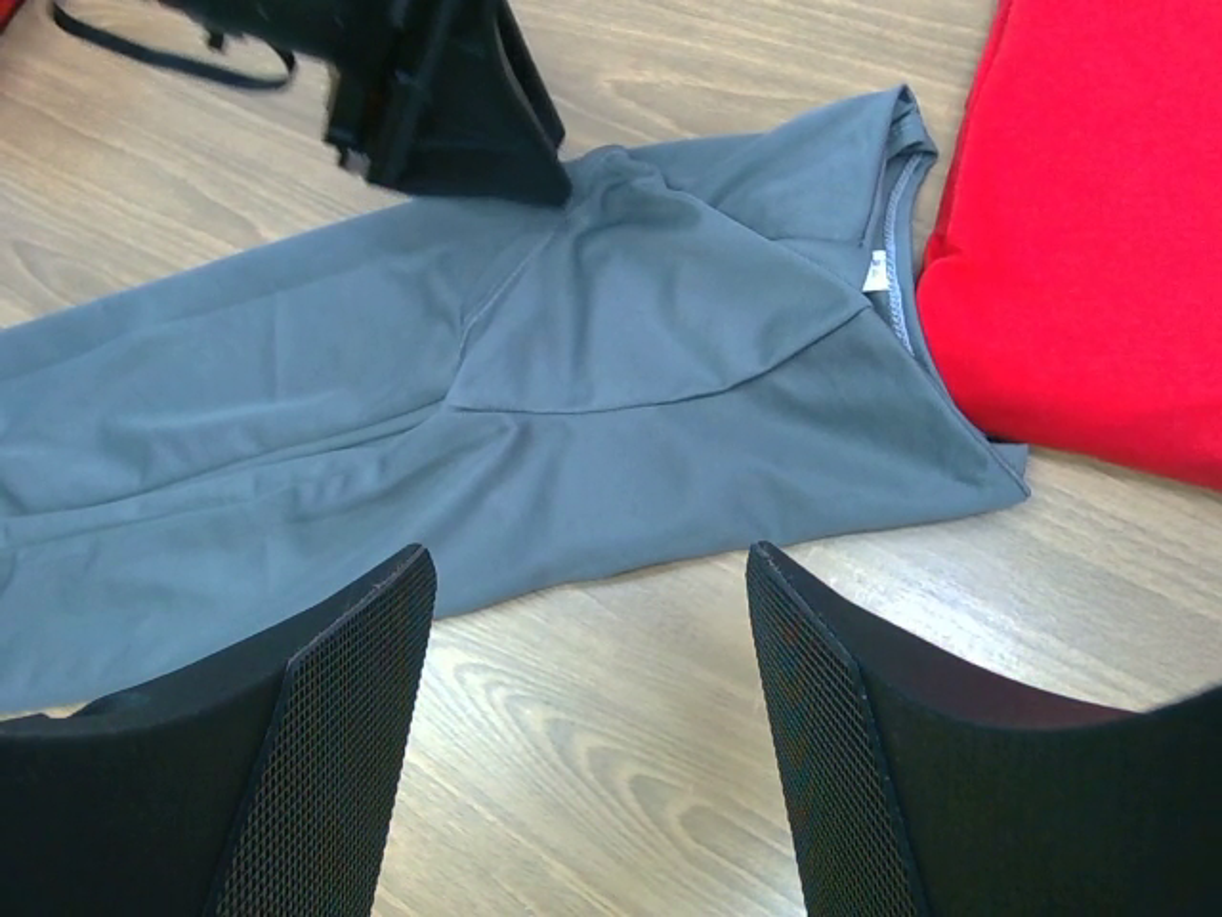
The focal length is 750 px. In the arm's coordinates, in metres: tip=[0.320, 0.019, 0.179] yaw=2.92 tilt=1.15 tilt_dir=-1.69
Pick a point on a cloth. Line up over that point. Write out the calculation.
Cloth: at (652, 373)
Where the gripper would land: (693, 614)
Offset right in the picture ≈ -0.011 m
Offset up in the picture ≈ 0.098 m
Picture right, in the arm's axes = (cos(yaw), sin(yaw)) = (cos(2.92), sin(2.92)) = (-0.976, 0.220)
Picture up, in the arm's axes = (-sin(yaw), cos(yaw)) = (-0.220, -0.976)
Move = offset right * picture right + offset up * picture up = -0.011 * (-0.976, 0.220) + 0.098 * (-0.220, -0.976) = (-0.011, -0.098) m
New position = tip + move = (0.320, 0.019) + (-0.011, -0.098) = (0.309, -0.079) m
Length of the move = sqrt((-0.011)^2 + (-0.098)^2) = 0.099 m
Lined up to begin with (within 0.02 m)? 0.099 >= 0.02, so no
